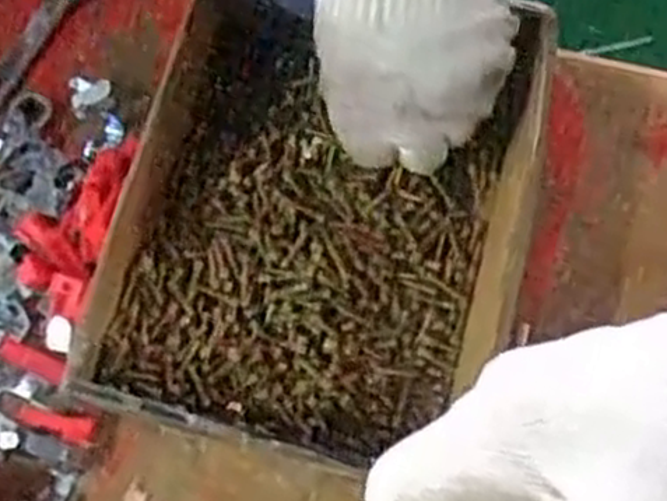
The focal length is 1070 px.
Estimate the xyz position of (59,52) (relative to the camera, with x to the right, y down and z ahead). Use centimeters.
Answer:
(-15.8, -11.4, 61.2)

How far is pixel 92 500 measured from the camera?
544 millimetres

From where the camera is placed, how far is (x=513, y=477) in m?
0.311

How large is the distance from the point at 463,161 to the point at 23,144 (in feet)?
0.800

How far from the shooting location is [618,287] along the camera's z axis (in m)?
0.570

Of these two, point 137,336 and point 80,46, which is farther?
point 80,46

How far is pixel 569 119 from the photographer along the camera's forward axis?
597mm

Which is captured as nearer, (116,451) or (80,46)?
(116,451)

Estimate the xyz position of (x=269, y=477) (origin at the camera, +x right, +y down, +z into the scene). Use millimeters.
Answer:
(-32, 114, 544)

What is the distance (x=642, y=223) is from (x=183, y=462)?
0.275 metres

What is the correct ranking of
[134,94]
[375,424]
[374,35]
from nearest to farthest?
[374,35] < [375,424] < [134,94]

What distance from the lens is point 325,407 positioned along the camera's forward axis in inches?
20.83

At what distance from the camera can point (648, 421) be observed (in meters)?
0.301

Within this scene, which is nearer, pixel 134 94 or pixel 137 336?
pixel 137 336

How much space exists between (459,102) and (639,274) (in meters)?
0.149

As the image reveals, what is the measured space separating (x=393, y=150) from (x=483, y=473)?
0.793ft

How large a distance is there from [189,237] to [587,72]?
244mm

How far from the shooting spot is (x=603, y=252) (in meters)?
0.579

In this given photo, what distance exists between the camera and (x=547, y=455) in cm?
30.9

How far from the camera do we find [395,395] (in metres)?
0.539

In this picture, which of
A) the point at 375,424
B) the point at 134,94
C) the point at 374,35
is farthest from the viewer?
the point at 134,94

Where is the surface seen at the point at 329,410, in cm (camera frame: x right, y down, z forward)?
(-0.2, 7.8, 52.9)

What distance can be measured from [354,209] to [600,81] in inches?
6.41
